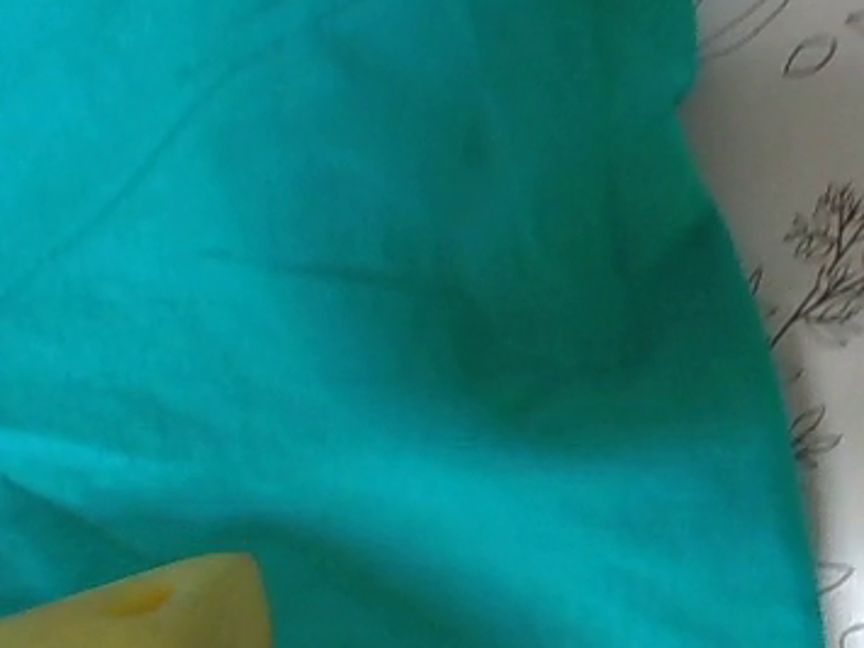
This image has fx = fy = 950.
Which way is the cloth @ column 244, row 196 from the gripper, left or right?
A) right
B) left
B) left
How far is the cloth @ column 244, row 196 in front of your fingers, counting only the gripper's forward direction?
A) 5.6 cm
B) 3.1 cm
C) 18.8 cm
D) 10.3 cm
A) 5.6 cm
